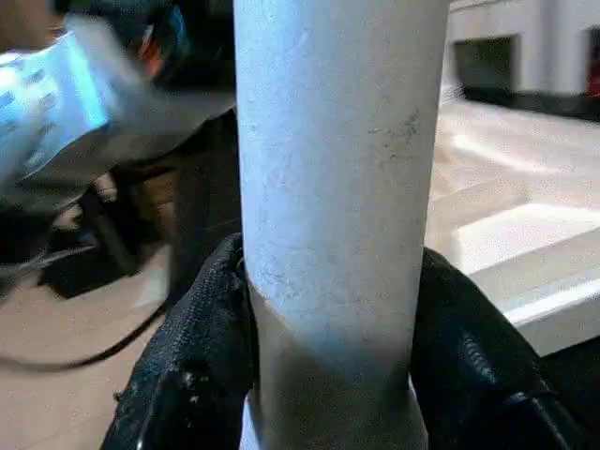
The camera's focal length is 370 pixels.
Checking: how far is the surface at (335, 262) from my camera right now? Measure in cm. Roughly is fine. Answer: 7cm
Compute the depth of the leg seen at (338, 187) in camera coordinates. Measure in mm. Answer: 67mm
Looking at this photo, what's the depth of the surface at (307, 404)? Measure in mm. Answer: 82mm
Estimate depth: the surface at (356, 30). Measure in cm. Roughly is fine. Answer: 6cm
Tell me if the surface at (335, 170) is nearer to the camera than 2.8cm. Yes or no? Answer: No
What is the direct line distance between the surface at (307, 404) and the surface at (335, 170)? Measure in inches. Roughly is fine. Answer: 2in
